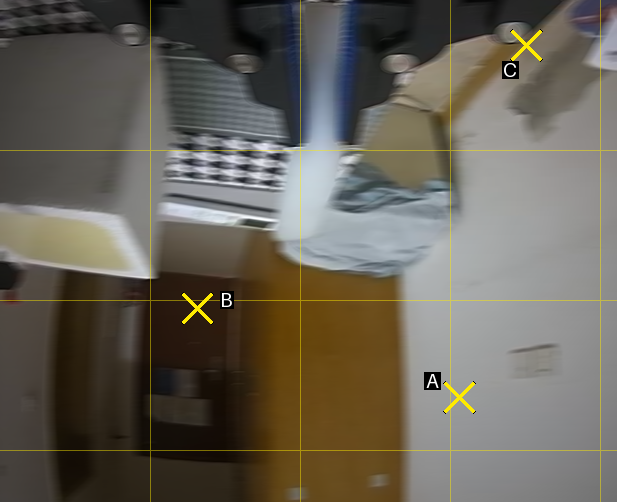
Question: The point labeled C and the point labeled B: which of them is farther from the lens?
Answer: the point labeled B

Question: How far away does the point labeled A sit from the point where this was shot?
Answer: 45.6 in

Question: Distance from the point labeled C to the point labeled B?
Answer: 148.1 in

